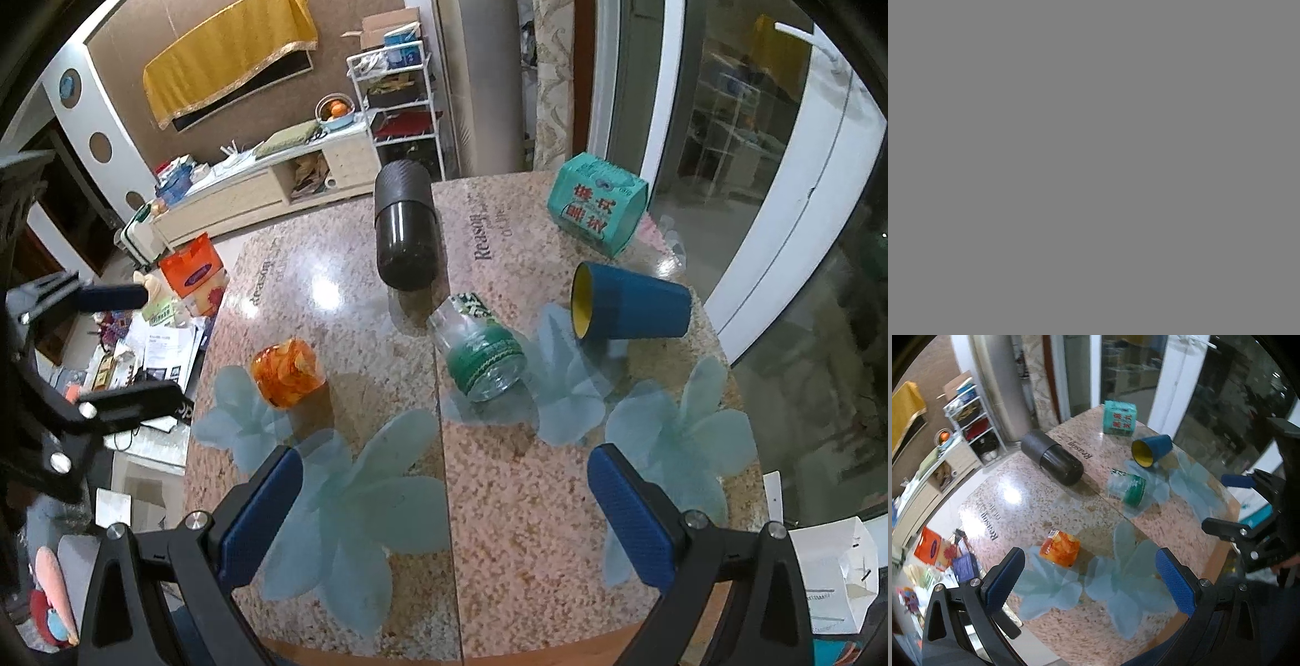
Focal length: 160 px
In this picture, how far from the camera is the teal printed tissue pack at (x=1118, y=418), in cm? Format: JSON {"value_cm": 37.8}
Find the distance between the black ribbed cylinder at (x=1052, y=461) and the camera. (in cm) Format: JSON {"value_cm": 32.4}
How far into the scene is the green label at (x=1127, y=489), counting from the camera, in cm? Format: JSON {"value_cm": 30.2}
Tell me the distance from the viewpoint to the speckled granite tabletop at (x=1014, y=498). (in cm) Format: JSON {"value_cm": 35.6}
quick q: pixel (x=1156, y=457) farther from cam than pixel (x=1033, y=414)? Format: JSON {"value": false}
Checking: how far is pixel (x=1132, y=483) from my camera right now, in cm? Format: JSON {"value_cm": 30.0}
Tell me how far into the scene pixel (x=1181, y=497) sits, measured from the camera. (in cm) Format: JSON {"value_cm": 36.0}
